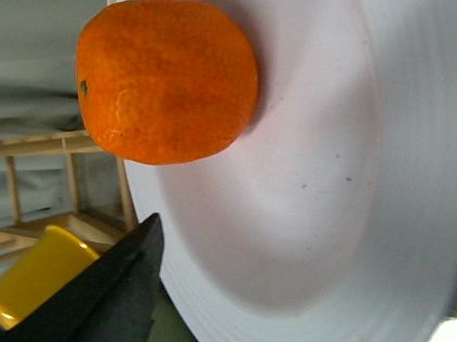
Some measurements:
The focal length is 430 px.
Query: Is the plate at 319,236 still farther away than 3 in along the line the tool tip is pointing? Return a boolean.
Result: False
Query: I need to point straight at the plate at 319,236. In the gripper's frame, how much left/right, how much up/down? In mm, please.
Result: 8 to the right, 48 down
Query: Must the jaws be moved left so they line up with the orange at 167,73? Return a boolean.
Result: True
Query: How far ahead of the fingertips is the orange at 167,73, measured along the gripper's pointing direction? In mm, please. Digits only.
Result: 65
